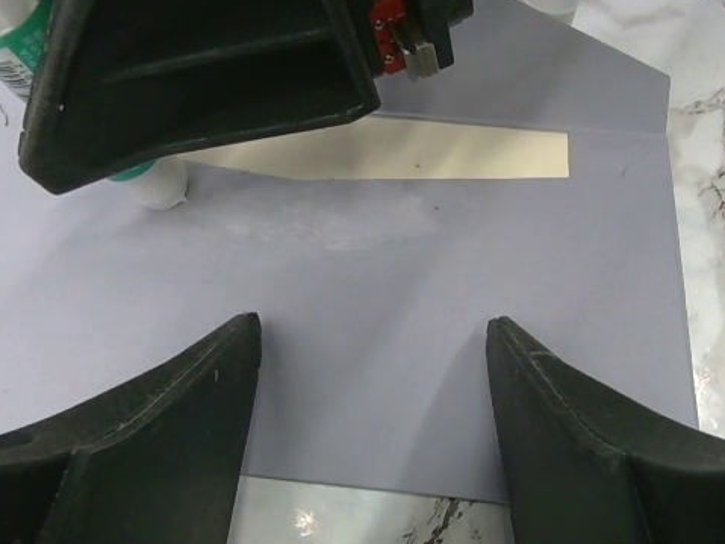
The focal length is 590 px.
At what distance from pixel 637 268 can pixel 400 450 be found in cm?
8.2

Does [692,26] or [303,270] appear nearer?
[303,270]

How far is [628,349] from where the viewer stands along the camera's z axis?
0.493ft

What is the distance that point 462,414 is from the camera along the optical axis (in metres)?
0.146

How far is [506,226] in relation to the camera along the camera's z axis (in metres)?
0.167

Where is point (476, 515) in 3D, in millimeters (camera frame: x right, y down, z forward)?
(26, 56, 136)

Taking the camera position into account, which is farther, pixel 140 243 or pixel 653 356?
pixel 140 243

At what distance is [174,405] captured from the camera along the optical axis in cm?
9.4

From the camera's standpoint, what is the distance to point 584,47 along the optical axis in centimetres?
19.3

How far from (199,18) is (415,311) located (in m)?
0.086

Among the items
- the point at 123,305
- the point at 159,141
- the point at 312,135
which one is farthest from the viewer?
the point at 312,135

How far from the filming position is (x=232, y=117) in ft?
0.441

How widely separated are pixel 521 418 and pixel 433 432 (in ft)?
0.131

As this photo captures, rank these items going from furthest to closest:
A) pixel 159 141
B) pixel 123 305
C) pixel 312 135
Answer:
pixel 312 135, pixel 123 305, pixel 159 141

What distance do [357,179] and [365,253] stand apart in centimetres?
2.5

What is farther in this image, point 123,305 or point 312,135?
point 312,135

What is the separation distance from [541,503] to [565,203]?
99mm

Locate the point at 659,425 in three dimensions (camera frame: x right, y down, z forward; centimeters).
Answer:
(4.0, 2.1, 7.8)

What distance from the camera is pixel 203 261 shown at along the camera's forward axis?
0.548ft

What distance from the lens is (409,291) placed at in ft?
0.525

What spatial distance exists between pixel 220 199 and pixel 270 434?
70mm

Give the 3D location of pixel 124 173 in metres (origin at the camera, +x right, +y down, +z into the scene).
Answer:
(-0.060, -0.025, 0.152)

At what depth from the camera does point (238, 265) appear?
0.166 metres
